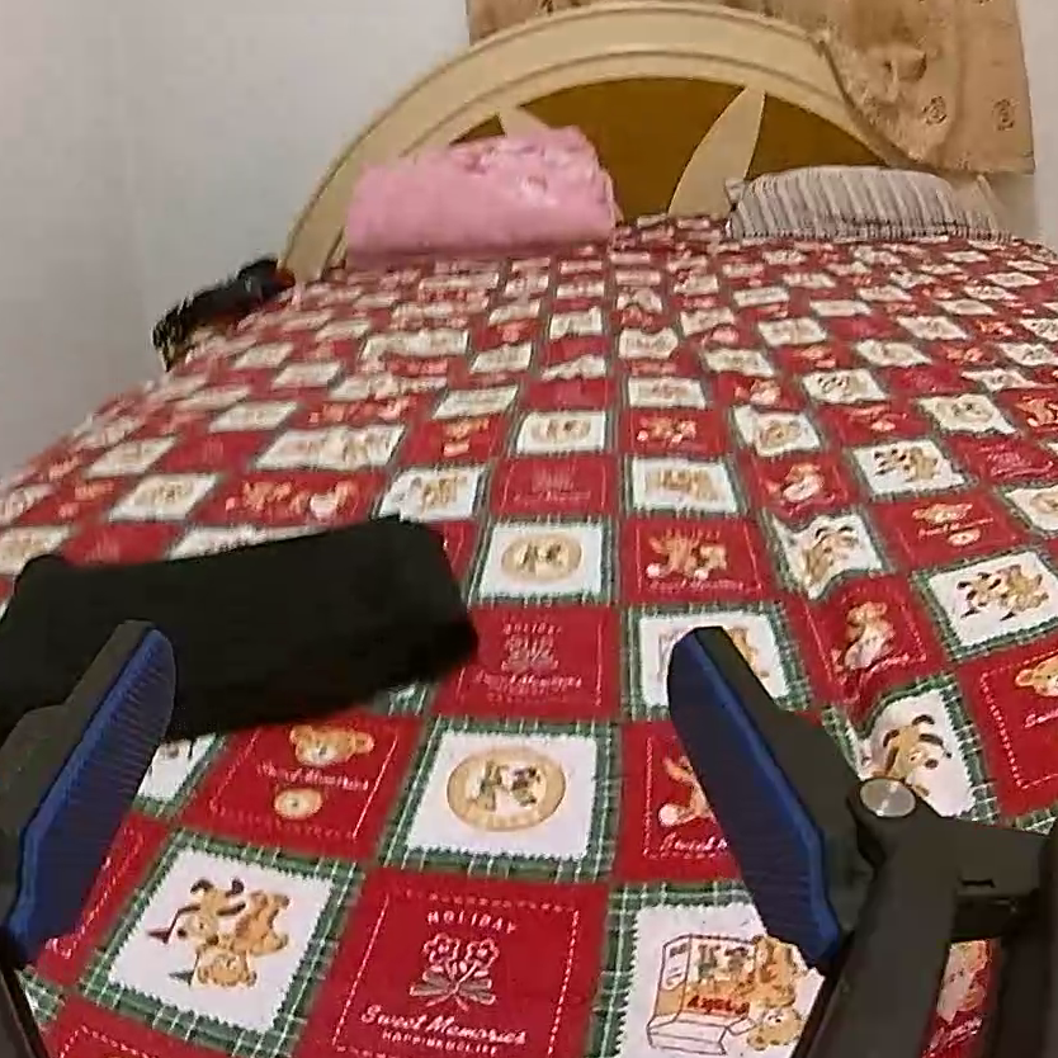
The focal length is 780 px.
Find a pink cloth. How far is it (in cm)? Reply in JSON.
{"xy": [532, 192], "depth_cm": 154.2}
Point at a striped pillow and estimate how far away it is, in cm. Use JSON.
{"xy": [835, 203], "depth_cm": 143.0}
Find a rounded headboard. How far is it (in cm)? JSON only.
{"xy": [686, 95], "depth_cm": 170.2}
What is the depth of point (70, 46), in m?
1.90
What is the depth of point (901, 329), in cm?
79.5
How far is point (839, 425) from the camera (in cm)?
58.8
